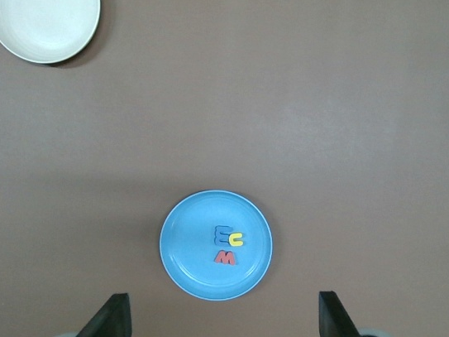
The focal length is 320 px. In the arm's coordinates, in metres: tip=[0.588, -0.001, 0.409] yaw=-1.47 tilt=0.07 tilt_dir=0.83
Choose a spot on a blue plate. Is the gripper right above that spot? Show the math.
Blue plate: pixel (216, 238)
Where the gripper would land: (249, 200)
Offset right in the picture ≈ -0.060 m
Offset up in the picture ≈ -0.070 m
Picture right, in the arm's axes = (cos(yaw), sin(yaw)) = (cos(-1.47), sin(-1.47)) = (0.101, -0.995)
Picture up, in the arm's axes = (-sin(yaw), cos(yaw)) = (0.995, 0.101)
Move = offset right * picture right + offset up * picture up = -0.060 * (0.101, -0.995) + (-0.070) * (0.995, 0.101) = (-0.076, 0.053) m
Target = tip + move = (0.588, -0.001) + (-0.076, 0.053) = (0.512, 0.052) m
Length of the move = sqrt((-0.076)^2 + 0.053^2) = 0.093 m
Lined up (within 0.02 m)? 0.093 >= 0.02, so no
